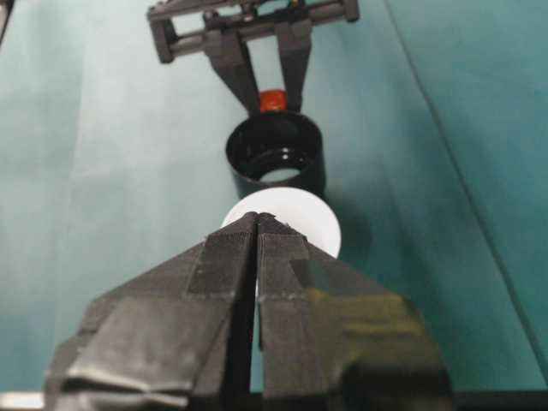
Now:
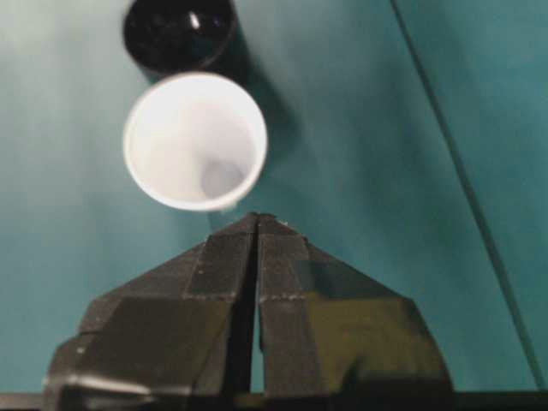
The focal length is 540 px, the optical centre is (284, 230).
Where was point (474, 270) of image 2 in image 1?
[527, 391]
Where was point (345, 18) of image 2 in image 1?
[413, 165]
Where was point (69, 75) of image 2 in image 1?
[173, 188]
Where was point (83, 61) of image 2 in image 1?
[187, 179]
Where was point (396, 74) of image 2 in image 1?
[456, 213]
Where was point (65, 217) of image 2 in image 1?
hidden
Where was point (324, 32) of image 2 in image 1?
[394, 174]
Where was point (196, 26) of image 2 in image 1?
[286, 159]
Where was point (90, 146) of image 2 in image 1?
[179, 245]
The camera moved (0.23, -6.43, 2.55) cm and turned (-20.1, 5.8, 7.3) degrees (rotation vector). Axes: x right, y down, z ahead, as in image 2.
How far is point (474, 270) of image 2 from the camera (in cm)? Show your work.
In image 1: (527, 391)
Lens distortion: small
Corrected for the turn = (527, 391) rotated by (20.1, -5.8, -7.3) degrees = (463, 169)
Disparity in y = 169 − 270 = -101 px
Pixels from centre = 169 − 230 = -61 px
Depth = (focal length × move down − pixels from centre × move ahead) / disparity = (540 × (-6.43) − (-61) × 2.55) / (-101) = (-3472.2 − (-155.55)) / (-101) = -3316.65 / (-101) = 32.8 cm
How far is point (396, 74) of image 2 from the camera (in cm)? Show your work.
In image 1: (456, 213)
Lens distortion: small
Corrected for the turn = (456, 213) rotated by (20.1, -5.8, -7.3) degrees = (392, -4)
Disparity in y = -4 − 74 = -78 px
Pixels from centre = -4 − 230 = -234 px
Depth = (focal length × move down − pixels from centre × move ahead) / disparity = (540 × (-6.43) − (-234) × 2.55) / (-78) = (-3472.2 − (-596.7)) / (-78) = -2875.5 / (-78) = 36.9 cm
